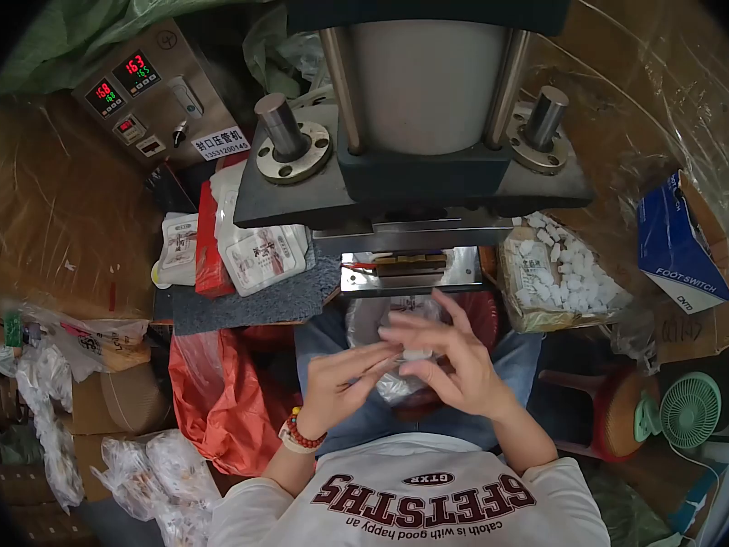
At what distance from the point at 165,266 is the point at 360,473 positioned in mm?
480

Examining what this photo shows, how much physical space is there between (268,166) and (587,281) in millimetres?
462

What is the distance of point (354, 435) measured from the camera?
1.550ft

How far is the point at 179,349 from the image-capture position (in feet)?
2.08

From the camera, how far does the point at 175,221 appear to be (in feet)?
1.56

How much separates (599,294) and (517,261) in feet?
0.49

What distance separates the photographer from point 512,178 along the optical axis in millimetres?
155

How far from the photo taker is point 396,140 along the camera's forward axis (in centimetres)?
12.5

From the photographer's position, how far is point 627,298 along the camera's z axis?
0.28 m

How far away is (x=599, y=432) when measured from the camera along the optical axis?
0.49 meters

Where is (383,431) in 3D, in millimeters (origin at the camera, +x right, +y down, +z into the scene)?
(35, 312, 493)

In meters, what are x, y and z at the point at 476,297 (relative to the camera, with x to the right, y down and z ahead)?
(0.277, 0.057, 0.654)

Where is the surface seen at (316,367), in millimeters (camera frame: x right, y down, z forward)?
(-49, 93, 267)

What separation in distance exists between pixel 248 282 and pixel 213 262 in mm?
72

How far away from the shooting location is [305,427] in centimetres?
28.1

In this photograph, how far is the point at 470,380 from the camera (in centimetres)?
21.4
